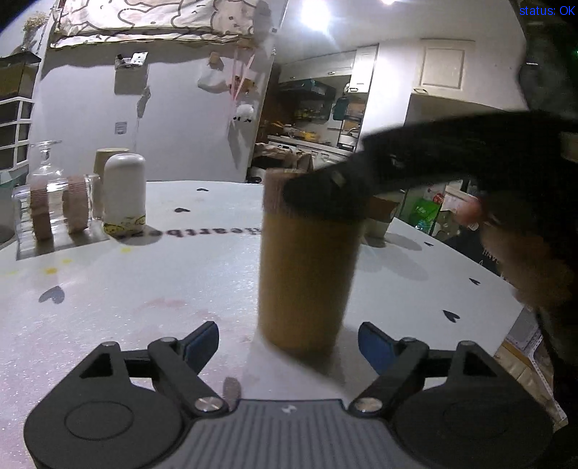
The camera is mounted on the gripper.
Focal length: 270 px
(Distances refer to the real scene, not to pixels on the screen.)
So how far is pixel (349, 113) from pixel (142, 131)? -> I'd say 1901 millimeters.
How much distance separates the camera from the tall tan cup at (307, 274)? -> Looks like 165 millimeters.
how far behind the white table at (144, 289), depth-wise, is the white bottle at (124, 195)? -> 68 millimeters.
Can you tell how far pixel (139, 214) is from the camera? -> Close to 317 millimeters.
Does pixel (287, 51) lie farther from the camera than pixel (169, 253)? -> Yes
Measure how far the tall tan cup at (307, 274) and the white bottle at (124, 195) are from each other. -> roughly 270 millimeters
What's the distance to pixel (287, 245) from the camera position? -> Roughly 160 millimeters.
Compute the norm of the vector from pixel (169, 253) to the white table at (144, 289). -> roughly 78 millimeters
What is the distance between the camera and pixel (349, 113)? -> It's about 2177 millimeters away.
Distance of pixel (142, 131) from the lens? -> I'd estimate 972 millimeters.
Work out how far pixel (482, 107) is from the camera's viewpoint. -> 1103 millimeters, roughly.
